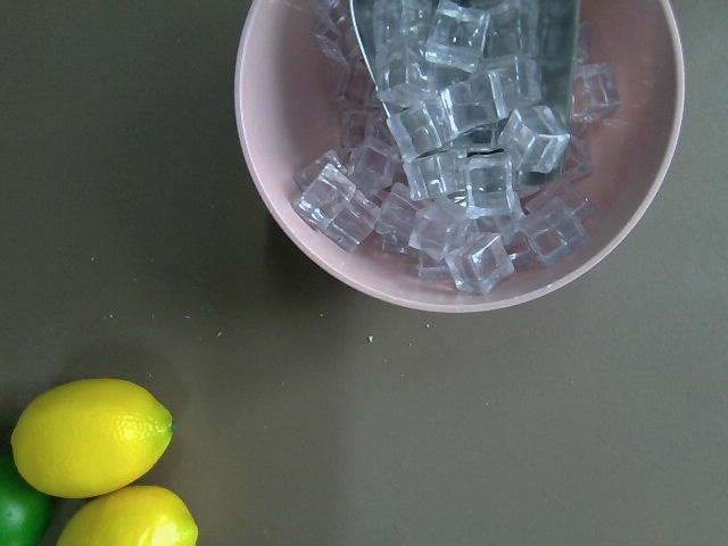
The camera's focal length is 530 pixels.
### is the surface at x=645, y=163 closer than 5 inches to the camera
no

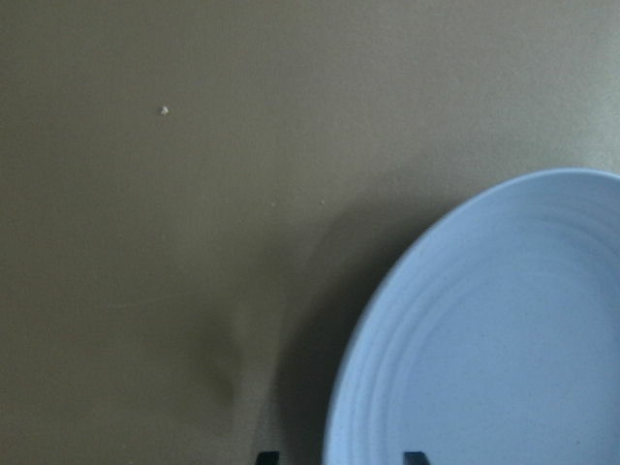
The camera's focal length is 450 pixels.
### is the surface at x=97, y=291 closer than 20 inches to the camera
yes

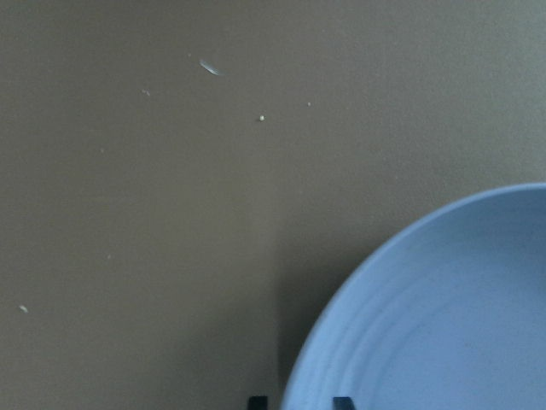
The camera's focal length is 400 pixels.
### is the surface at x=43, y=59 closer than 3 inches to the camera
no

